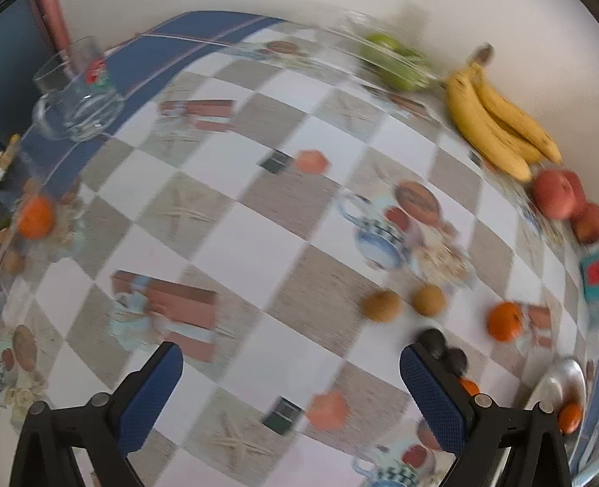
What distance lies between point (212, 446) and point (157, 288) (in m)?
0.124

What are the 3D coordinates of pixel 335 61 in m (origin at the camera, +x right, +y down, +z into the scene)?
(0.053, -0.261, 0.306)

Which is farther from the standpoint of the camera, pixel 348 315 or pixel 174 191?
pixel 174 191

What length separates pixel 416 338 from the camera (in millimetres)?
180

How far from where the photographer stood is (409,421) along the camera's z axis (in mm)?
155

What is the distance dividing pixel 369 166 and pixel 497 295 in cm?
18.0

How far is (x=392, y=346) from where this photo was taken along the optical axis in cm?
17.7

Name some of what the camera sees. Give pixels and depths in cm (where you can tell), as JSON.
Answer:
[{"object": "loose fruits", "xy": [381, 304], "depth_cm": 17.0}, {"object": "glass mug", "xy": [76, 94]}]

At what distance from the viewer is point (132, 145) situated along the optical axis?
220 mm

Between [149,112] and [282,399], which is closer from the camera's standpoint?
[282,399]

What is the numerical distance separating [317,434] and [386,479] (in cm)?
7.7

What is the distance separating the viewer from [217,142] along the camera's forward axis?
226 millimetres

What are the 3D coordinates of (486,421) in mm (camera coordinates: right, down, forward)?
(56, 50, 48)

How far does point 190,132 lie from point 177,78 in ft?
0.367

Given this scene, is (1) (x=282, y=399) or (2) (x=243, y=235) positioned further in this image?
(2) (x=243, y=235)

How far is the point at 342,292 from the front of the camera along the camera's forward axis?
188mm

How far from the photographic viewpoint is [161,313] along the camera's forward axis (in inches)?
6.56

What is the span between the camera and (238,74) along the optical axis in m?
0.263
